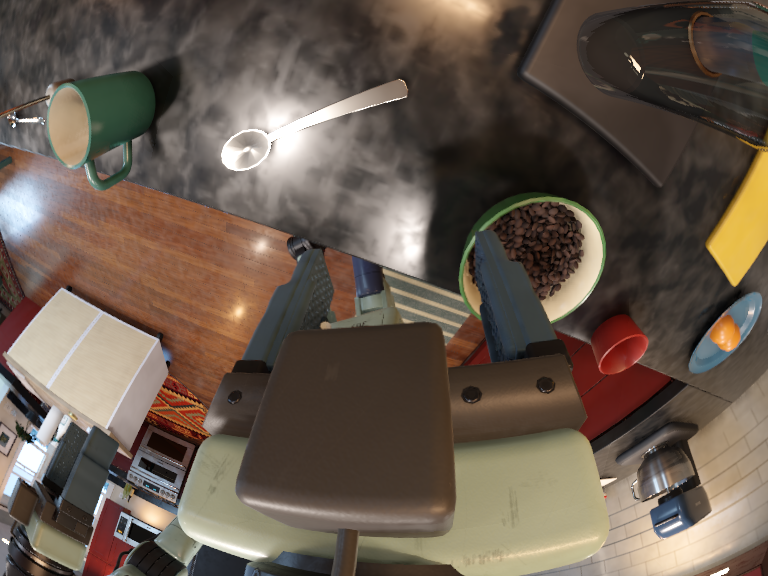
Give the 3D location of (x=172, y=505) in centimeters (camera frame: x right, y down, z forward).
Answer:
(-289.6, 297.8, 284.0)

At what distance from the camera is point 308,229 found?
0.311 metres

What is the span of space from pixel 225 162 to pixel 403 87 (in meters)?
0.179

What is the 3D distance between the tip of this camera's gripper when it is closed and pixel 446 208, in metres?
0.154

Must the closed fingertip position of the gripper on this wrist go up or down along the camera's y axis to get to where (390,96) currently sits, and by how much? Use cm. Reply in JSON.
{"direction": "up", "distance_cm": 14.3}

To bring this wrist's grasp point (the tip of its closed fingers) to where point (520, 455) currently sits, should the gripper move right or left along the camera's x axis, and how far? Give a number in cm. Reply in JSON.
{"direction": "right", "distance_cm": 1.8}

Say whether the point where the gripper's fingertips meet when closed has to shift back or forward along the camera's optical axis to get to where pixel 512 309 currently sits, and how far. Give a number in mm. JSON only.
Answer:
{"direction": "back", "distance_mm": 59}

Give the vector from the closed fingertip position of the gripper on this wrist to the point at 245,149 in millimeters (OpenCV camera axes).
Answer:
(-140, -119, 99)

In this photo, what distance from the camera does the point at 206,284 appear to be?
1.585 m

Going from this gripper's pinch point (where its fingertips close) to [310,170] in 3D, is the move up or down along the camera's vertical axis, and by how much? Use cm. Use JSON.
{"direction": "up", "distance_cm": 9.7}

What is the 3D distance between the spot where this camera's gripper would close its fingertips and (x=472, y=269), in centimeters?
14.8

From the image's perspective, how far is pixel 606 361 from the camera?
15.02 inches

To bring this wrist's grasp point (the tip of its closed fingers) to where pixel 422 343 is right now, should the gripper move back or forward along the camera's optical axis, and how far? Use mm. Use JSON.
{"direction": "back", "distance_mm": 106}

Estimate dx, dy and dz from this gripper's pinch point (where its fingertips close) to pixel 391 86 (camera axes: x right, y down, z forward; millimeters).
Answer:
(-2, -150, 59)

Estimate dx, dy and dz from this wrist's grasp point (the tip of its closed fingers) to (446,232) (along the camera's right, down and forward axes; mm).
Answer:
(54, -42, 147)

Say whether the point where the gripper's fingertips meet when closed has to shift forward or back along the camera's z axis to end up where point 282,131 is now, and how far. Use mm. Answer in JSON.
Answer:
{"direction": "forward", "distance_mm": 86}

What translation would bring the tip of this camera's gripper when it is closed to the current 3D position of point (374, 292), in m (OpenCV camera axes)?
(-0.031, 0.024, 0.601)

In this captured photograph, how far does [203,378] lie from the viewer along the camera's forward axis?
2228 mm
